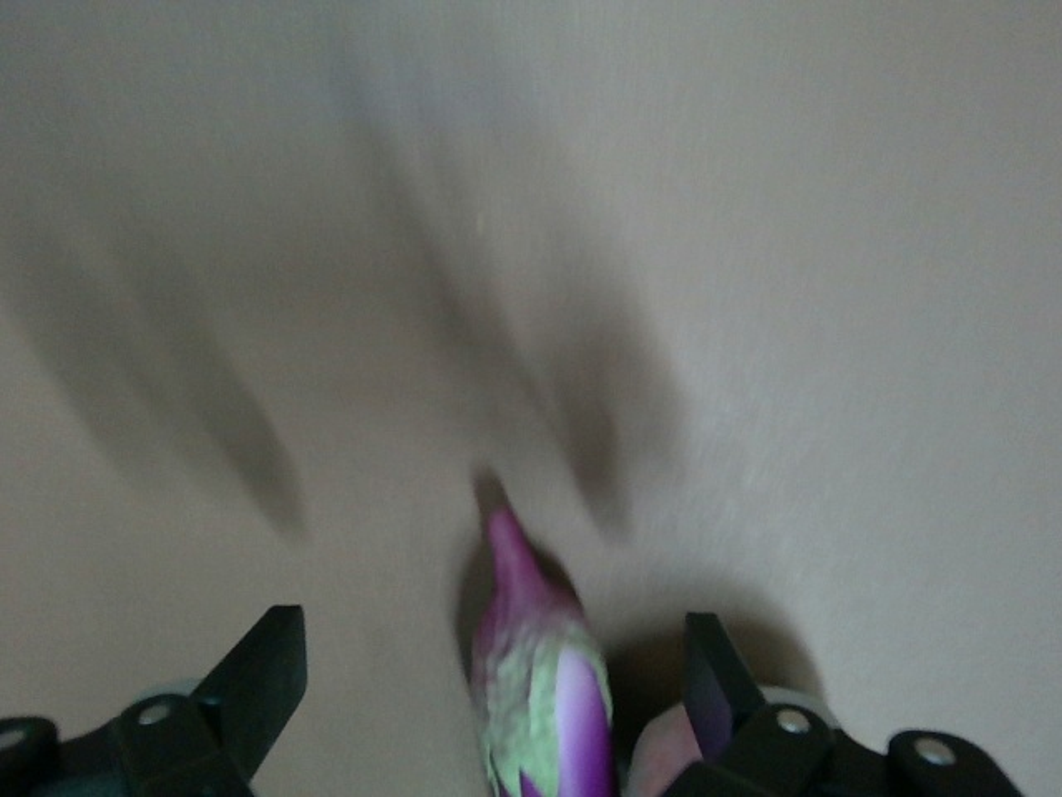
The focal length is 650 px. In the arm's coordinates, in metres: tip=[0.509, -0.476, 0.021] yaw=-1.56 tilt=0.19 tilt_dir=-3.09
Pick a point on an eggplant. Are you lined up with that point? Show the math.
Eggplant: at (540, 666)
Where the gripper would land: (497, 631)
Offset right in the picture ≈ 0.012 m
Offset up in the picture ≈ -0.005 m
Picture right, in the arm's axes = (cos(yaw), sin(yaw)) = (cos(-1.56), sin(-1.56)) = (0.011, -1.000)
Picture up, in the arm's axes = (-sin(yaw), cos(yaw)) = (1.000, 0.011)
Move = offset right × picture right + offset up × picture up = 0.012 × (0.011, -1.000) + (-0.005) × (1.000, 0.011) = (-0.005, -0.012) m
New position = tip + move = (0.509, -0.476) + (-0.005, -0.012) = (0.504, -0.488) m
Length of the move = √((-0.005)² + (-0.012)²) = 0.013 m
Lined up (within 0.02 m)? 0.013 < 0.02, so yes
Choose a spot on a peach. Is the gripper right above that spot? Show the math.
Peach: at (662, 756)
Where the gripper would land: (497, 631)
Offset right in the picture ≈ 0.044 m
Offset up in the picture ≈ -0.032 m
Picture right, in the arm's axes = (cos(yaw), sin(yaw)) = (cos(-1.56), sin(-1.56)) = (0.011, -1.000)
Picture up, in the arm's axes = (-sin(yaw), cos(yaw)) = (1.000, 0.011)
Move = offset right × picture right + offset up × picture up = 0.044 × (0.011, -1.000) + (-0.032) × (1.000, 0.011) = (-0.032, -0.044) m
New position = tip + move = (0.509, -0.476) + (-0.032, -0.044) = (0.477, -0.520) m
Length of the move = √((-0.032)² + (-0.044)²) = 0.054 m
Lined up (within 0.02 m)? 0.054 ≥ 0.02, so no
